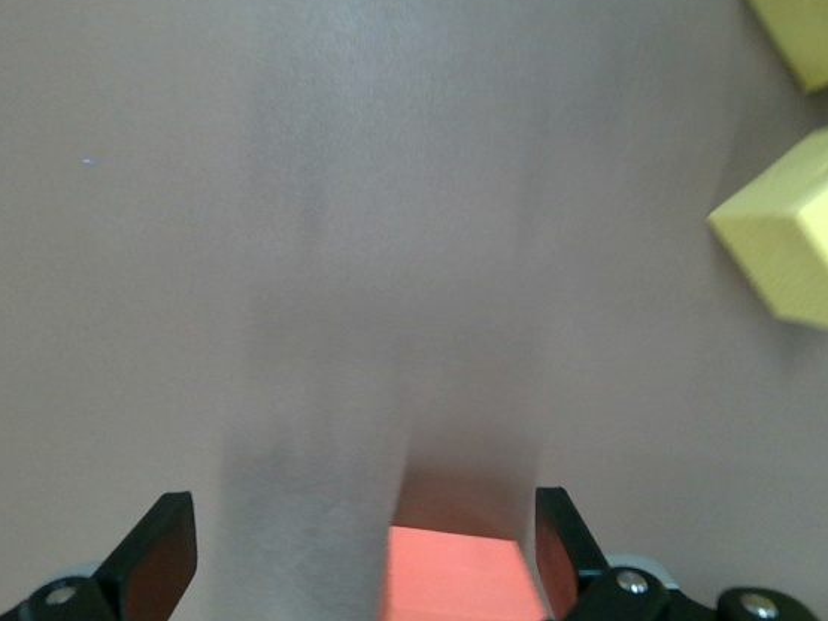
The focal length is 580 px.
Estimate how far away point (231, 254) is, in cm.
26.4
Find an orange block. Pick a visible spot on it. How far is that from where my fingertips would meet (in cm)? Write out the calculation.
Where the fingertips would meet: pixel (365, 500), depth ≈ 16.4 cm
Orange block: pixel (457, 590), depth ≈ 23.7 cm
Forward = object depth − fingertip depth = 23.7 − 16.4 = 7.3 cm
Right of the fingertips ≈ 3.3 cm
Down from the fingertips ≈ 6.4 cm
Straight-line distance = √(forward² + right² + down²) = √(7.3² + 3.3² + 6.4²) = 10.3 cm
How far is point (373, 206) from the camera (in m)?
0.264
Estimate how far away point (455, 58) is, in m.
0.258
